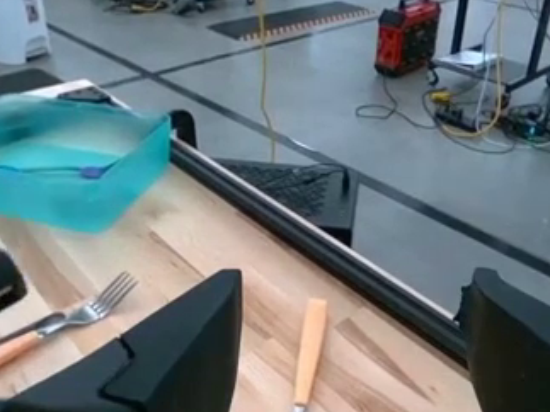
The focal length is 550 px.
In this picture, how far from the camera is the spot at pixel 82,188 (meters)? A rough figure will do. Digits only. 0.57
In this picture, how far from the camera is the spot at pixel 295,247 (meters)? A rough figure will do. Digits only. 0.58
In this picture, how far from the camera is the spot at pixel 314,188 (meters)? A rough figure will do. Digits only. 1.20
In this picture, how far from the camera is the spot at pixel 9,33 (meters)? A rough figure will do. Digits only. 3.64
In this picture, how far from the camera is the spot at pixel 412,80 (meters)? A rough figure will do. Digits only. 3.45
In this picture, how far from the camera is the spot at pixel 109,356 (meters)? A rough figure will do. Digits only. 0.07
